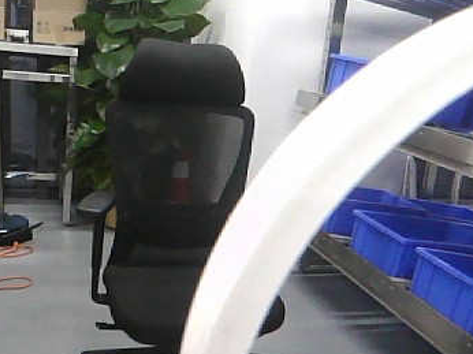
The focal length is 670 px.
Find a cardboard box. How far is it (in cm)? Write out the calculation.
Location: (59, 4)
Edges: (34, 13), (75, 15)
Apparent size = √((75 - 34)² + (15 - 13)²) = 41 px
Actual size ≈ 19.3 cm
Distance from the camera = focal length · actual size / apparent size = 670 · 19.3 / 41 = 315.4 cm
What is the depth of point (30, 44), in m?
3.291
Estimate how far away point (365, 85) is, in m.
0.085
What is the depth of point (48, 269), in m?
3.017
